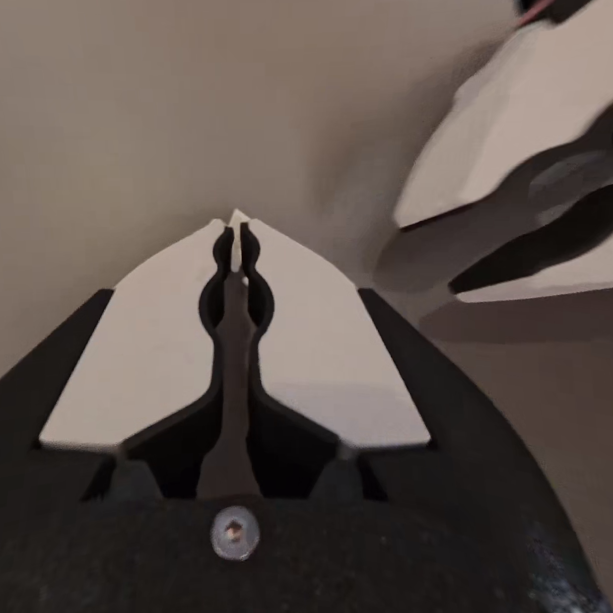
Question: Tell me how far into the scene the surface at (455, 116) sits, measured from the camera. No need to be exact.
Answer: Approximately 4in.

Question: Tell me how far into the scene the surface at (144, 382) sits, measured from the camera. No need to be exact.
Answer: Approximately 3in.

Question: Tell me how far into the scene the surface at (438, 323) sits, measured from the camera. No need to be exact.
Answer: Approximately 7in.

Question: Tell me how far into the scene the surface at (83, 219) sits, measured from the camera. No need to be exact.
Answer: Approximately 5in.

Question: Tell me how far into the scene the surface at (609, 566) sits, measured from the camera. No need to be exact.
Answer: Approximately 8in.

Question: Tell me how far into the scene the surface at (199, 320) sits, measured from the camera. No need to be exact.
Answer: Approximately 3in.

